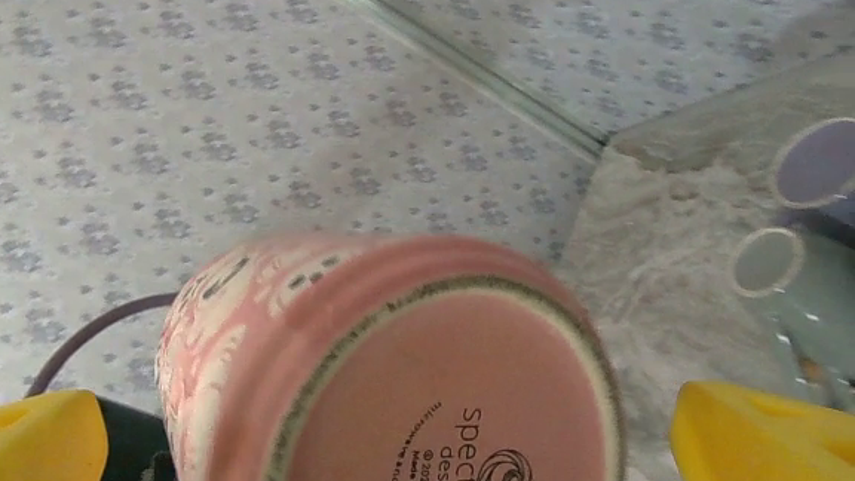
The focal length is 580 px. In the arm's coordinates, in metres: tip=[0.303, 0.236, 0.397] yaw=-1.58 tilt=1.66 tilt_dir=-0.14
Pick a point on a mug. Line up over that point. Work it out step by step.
Mug: pixel (368, 391)
Spot straight below the gripper: (388, 414)
Gap right in the picture ≈ 0.002 m
Gap up in the picture ≈ -0.001 m
Picture right, in the arm's axes = (cos(yaw), sin(yaw)) = (cos(-1.58), sin(-1.58)) = (-0.009, -1.000)
Picture up, in the arm's axes = (-sin(yaw), cos(yaw)) = (1.000, -0.009)
Move = gap right * picture right + gap up * picture up = 0.002 * (-0.009, -1.000) + (-0.001) * (1.000, -0.009) = (-0.001, -0.002) m
Goal = tip + move = (0.303, 0.236) + (-0.001, -0.002) = (0.302, 0.234) m
Length of the move = sqrt((-0.001)^2 + (-0.002)^2) = 0.002 m
Lined up already (within 0.02 m)? 0.002 < 0.02, so yes
